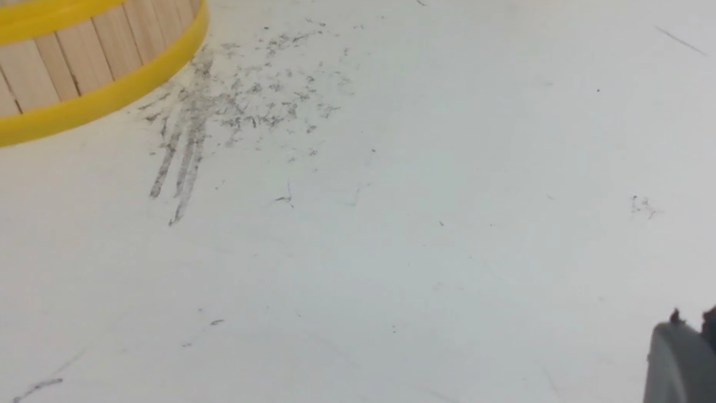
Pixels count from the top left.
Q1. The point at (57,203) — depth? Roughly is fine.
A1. 0.33 m

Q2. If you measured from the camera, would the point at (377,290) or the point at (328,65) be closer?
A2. the point at (377,290)

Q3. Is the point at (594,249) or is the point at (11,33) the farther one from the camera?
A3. the point at (11,33)

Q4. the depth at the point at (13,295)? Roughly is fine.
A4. 0.29 m

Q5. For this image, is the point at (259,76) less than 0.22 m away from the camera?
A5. no

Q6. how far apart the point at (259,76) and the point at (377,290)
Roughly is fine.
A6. 0.17 m

